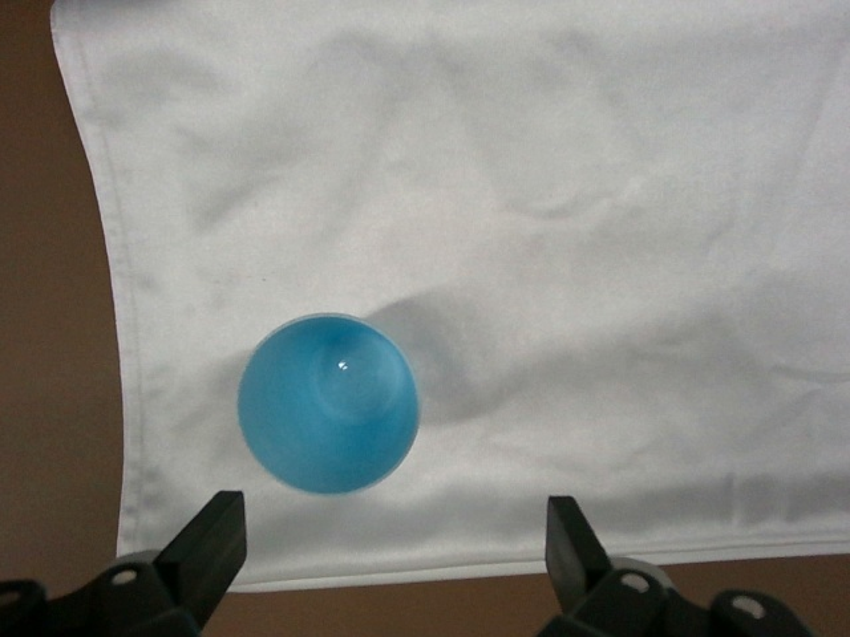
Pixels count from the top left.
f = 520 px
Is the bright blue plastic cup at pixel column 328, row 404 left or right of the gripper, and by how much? Roughly 4.6 centimeters to the left for the bright blue plastic cup at pixel column 328, row 404.
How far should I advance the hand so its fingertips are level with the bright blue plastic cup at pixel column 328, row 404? About 12.7 centimeters.
